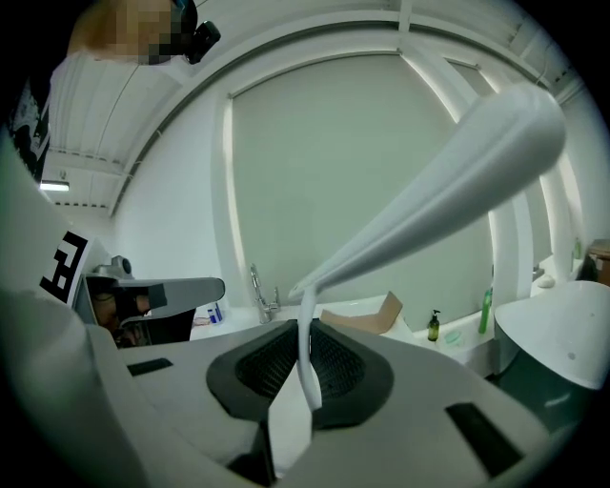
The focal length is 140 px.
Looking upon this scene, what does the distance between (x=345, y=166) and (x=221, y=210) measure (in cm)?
74.8

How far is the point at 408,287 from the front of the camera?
631mm

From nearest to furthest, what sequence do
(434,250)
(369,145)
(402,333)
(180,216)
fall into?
(402,333), (434,250), (369,145), (180,216)

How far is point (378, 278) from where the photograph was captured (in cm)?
67.1

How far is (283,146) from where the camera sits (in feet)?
2.57

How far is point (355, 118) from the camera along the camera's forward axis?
0.67m

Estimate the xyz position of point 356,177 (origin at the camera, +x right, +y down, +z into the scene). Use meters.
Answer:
(0.265, -0.351, 0.687)

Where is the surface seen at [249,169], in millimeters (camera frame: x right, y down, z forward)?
(-373, -500, 845)

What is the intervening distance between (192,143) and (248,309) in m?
1.24

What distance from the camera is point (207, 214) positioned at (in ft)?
2.33

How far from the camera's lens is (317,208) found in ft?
2.44

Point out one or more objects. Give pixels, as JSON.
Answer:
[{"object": "blade", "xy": [434, 206]}, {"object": "handle", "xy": [308, 367]}]

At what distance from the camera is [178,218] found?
0.79 metres

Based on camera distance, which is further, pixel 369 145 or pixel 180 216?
pixel 180 216

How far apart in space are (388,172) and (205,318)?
1.21m

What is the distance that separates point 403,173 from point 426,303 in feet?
2.29

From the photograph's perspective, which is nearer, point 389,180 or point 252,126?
point 389,180

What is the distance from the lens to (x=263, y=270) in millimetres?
827
